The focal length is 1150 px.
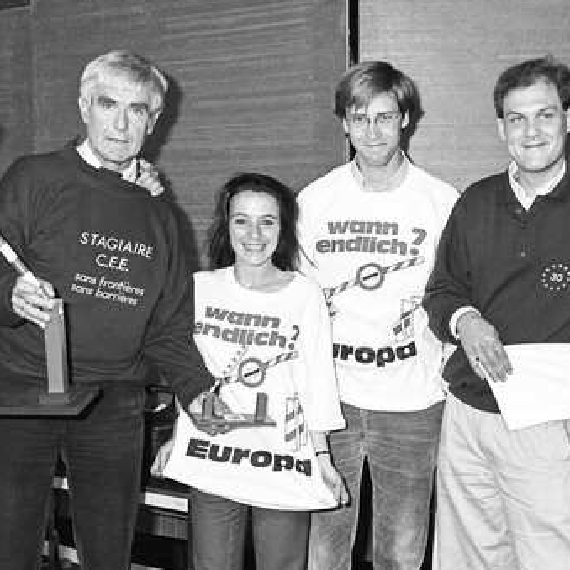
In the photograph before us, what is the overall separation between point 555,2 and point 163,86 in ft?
5.49

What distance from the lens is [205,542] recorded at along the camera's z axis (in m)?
2.80

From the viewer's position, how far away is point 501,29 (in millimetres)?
3827

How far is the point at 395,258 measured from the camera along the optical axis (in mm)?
2984

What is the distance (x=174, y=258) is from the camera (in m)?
2.78

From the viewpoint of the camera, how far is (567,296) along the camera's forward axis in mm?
2678

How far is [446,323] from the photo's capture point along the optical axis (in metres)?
2.72

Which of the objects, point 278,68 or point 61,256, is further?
point 278,68

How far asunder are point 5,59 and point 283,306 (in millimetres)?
2661

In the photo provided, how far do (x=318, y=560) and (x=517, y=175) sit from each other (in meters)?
1.09

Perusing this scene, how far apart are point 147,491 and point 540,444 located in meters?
1.44

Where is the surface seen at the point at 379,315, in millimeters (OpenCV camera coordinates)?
(239, 78, 2954)

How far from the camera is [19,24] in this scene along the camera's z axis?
15.8 feet

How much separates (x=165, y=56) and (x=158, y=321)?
1664mm

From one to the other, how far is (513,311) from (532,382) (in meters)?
0.18

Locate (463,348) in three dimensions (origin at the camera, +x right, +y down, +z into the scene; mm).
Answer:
(411, 148, 2689)

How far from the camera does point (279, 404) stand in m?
2.78

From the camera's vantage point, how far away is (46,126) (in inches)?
182

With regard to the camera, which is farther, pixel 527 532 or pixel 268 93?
pixel 268 93

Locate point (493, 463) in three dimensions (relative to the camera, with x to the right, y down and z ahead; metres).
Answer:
(0.49, 0.42, 2.73)
